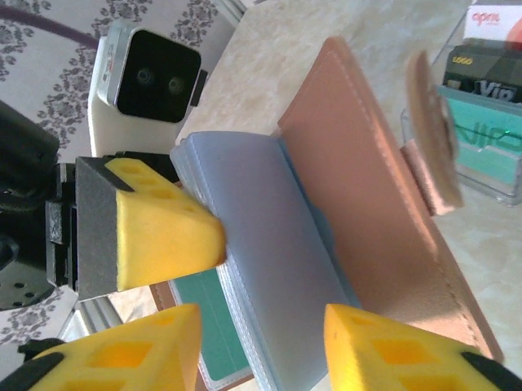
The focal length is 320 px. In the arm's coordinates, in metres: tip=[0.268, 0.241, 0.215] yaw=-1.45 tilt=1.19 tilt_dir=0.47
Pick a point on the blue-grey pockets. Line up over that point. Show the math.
Blue-grey pockets: pixel (274, 268)
Going straight down, the gripper lands at: (305, 332)
Gap right in the image ≈ -0.004 m
Gap up in the image ≈ 0.021 m
Image right, in the arm's axes = (cos(yaw), sin(yaw)) = (cos(-1.45), sin(-1.45)) = (0.121, -0.993)
Image up, in the arm's axes = (-sin(yaw), cos(yaw)) = (0.993, 0.121)
Move = gap right * image right + gap up * image up = -0.004 * (0.121, -0.993) + 0.021 * (0.993, 0.121) = (0.020, 0.007) m
Goal = tip + move = (0.268, 0.241) + (0.020, 0.007) = (0.288, 0.248) m
Length of the move = sqrt(0.020^2 + 0.007^2) = 0.021 m
Already lined up (within 0.02 m)? 0.021 >= 0.02, so no
